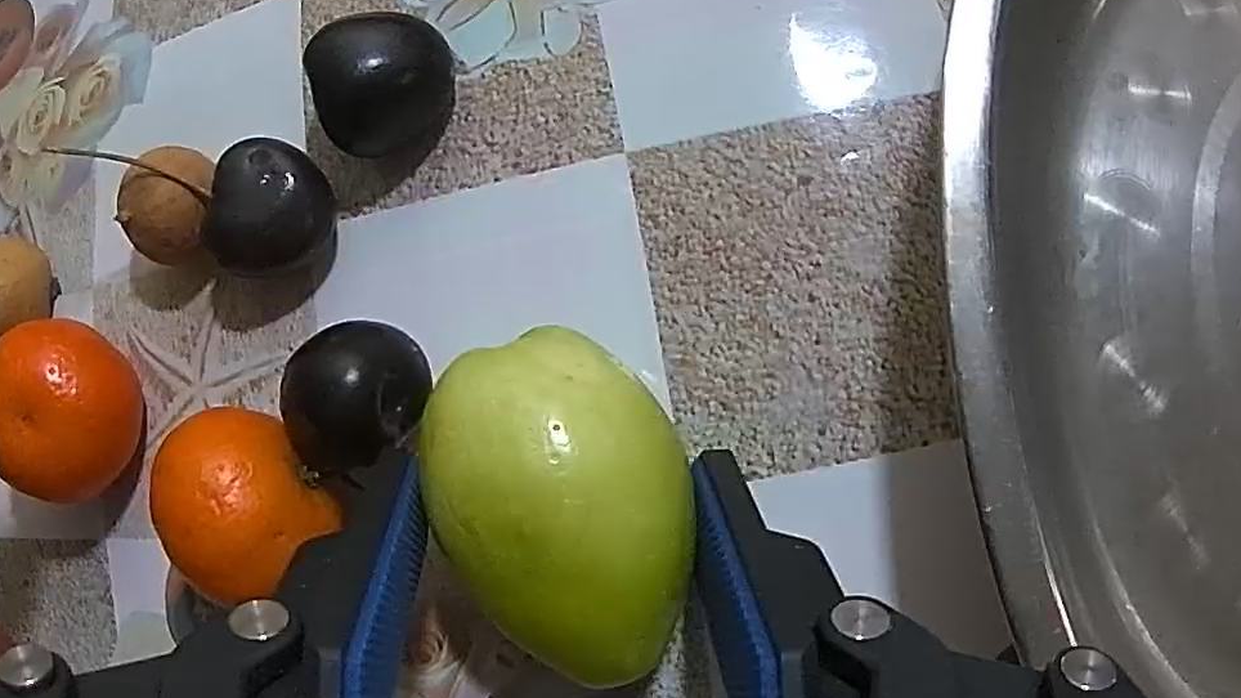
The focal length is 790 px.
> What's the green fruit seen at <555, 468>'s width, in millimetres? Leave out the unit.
36
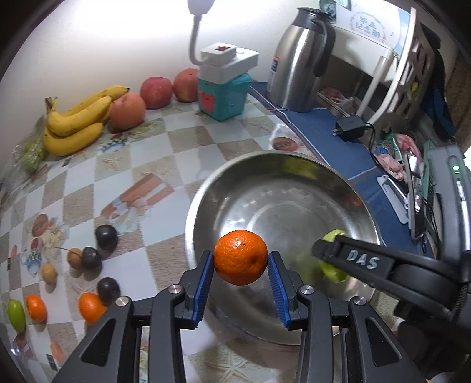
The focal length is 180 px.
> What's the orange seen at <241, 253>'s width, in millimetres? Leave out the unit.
35
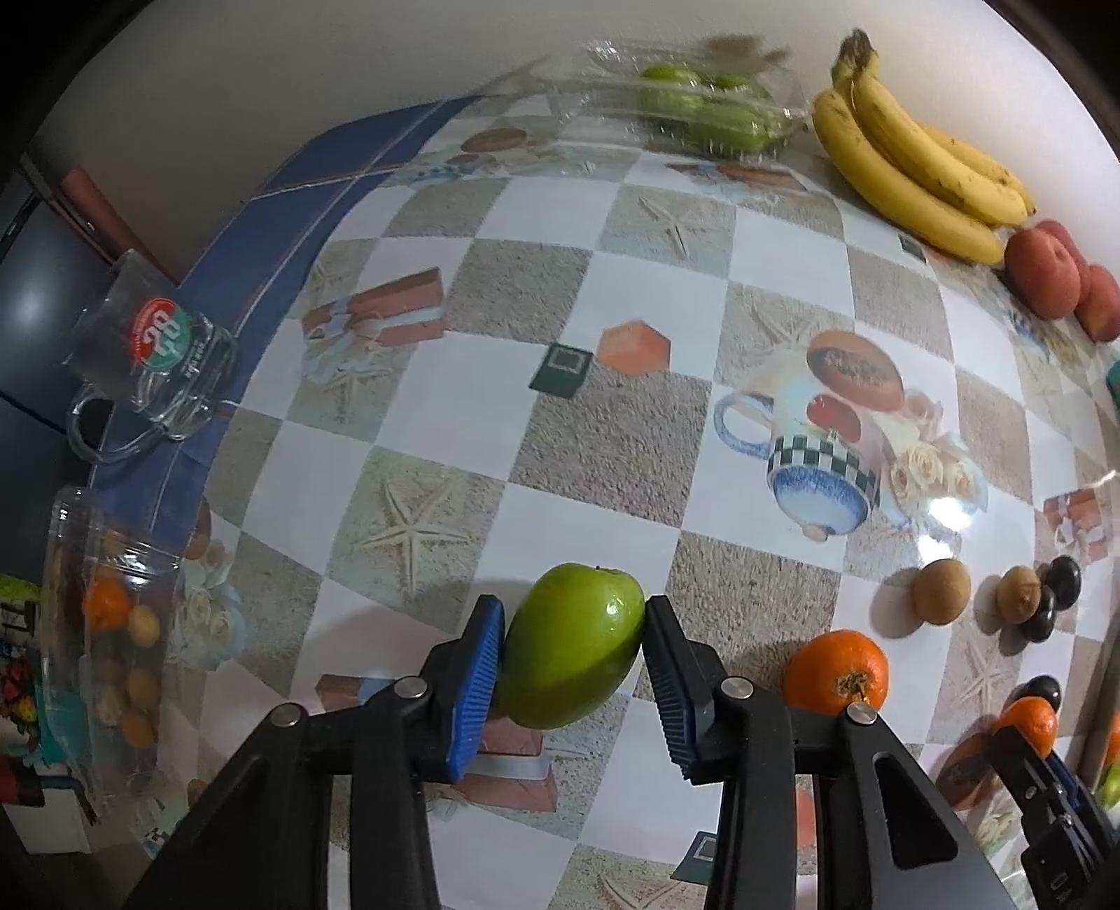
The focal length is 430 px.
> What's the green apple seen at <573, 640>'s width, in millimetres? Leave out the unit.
35
